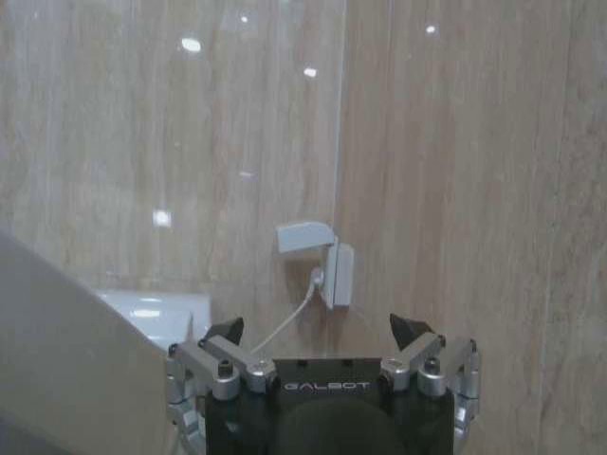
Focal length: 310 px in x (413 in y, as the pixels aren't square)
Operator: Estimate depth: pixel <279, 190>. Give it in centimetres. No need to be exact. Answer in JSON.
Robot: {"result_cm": 62}
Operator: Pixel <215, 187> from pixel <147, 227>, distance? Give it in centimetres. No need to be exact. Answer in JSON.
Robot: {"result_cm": 14}
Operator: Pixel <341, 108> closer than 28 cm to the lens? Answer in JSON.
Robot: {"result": false}
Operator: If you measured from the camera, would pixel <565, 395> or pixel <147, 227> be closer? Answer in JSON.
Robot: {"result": "pixel <565, 395>"}
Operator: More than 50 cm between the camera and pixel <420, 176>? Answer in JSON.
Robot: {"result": false}
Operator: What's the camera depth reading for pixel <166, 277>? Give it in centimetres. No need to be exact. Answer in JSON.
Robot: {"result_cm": 58}
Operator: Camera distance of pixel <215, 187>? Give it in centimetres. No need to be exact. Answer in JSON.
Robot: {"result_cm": 59}
